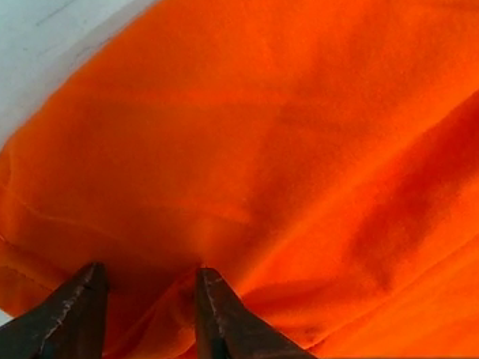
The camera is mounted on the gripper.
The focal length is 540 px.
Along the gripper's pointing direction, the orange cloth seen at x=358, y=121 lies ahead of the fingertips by 0.017 metres.
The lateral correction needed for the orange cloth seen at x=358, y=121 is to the right.
